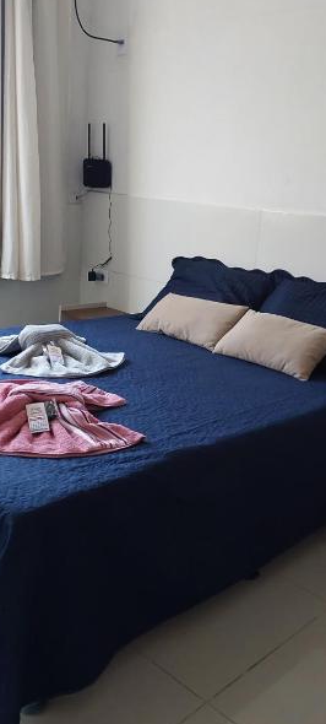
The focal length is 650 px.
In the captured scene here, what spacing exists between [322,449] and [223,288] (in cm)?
109

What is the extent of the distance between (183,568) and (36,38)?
2981 mm

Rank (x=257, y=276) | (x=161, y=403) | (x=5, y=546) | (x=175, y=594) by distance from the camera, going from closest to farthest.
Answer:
1. (x=5, y=546)
2. (x=175, y=594)
3. (x=161, y=403)
4. (x=257, y=276)

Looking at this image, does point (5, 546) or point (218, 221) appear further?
point (218, 221)

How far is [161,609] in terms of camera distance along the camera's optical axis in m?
1.68

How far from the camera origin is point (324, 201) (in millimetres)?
2817

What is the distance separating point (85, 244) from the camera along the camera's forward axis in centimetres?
410

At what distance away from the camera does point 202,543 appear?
177 cm

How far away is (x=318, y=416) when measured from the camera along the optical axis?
6.98ft

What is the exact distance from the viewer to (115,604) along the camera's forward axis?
154 centimetres

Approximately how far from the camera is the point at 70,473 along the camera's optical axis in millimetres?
1513

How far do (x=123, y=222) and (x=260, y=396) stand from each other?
1.93 m

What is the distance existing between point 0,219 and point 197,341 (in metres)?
1.41

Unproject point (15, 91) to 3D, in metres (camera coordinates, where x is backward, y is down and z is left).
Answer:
(-3.42, -1.41, 0.77)

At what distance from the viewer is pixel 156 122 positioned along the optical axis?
353 cm

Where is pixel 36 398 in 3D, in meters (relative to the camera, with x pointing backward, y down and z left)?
(-1.86, 0.10, 0.36)

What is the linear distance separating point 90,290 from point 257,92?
63.4 inches

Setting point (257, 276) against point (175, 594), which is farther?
point (257, 276)

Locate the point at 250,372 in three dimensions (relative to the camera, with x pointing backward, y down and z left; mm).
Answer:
(-2491, 40, -334)

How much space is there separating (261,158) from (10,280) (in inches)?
62.1

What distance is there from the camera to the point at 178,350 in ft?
9.00

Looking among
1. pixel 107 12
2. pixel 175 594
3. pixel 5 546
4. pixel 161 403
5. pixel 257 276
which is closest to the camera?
pixel 5 546

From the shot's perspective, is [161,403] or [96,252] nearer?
[161,403]
